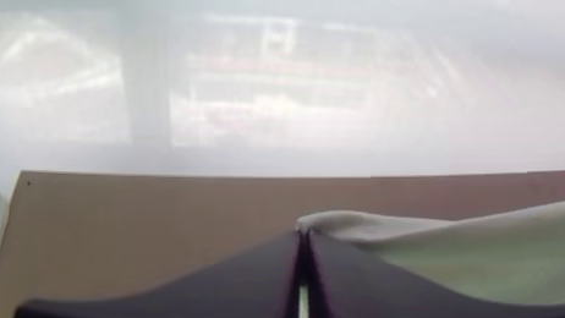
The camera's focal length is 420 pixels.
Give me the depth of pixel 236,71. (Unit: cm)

The camera is 78.6 cm from pixel 236,71.

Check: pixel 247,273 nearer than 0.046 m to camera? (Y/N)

N.

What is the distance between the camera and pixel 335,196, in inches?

The depth is 25.1 in.

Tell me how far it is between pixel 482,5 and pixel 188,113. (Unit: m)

0.626 m

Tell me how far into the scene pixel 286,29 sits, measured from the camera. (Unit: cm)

Approximately 73.6 cm.

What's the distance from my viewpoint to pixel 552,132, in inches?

I'd say 37.9 in.

